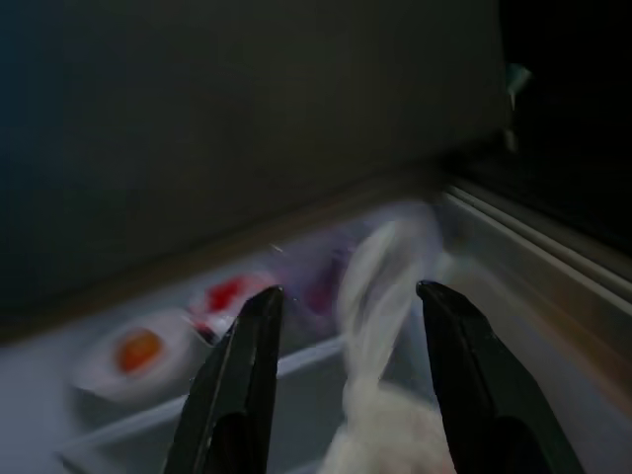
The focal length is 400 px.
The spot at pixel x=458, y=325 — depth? 8.4 centimeters.
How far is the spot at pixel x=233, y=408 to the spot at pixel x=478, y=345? 4.8 centimeters.
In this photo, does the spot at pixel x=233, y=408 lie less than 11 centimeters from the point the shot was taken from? Yes.
